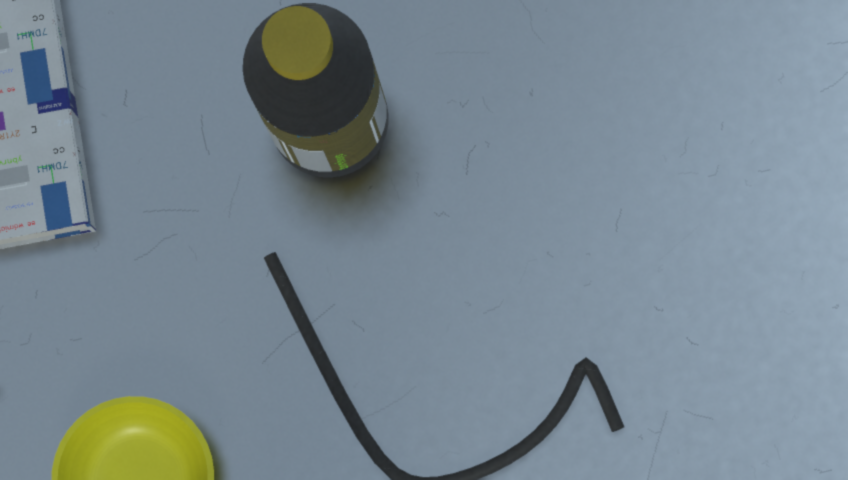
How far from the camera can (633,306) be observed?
135.0cm

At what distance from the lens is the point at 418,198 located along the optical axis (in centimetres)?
136.5

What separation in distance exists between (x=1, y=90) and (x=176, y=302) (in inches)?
5.27

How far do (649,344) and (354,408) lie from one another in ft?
0.476

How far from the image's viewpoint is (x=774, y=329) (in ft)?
4.409

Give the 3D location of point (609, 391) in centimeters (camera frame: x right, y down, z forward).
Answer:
(8.9, 7.2, 133.9)

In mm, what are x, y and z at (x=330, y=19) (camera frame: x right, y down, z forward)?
(-42, -99, 1251)

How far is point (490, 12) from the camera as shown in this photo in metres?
1.379

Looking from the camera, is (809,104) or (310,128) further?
(809,104)

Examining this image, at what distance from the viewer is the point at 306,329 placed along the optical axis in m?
1.350

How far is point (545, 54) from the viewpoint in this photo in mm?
1374

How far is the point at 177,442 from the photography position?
52.88 inches

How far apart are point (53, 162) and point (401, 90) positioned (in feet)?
0.568

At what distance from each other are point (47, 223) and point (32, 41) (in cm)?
9.1

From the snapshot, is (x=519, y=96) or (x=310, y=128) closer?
(x=310, y=128)

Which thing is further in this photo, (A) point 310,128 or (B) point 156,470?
(B) point 156,470

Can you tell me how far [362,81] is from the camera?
1.257 m

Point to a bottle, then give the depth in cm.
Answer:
(316, 89), 123.9 cm
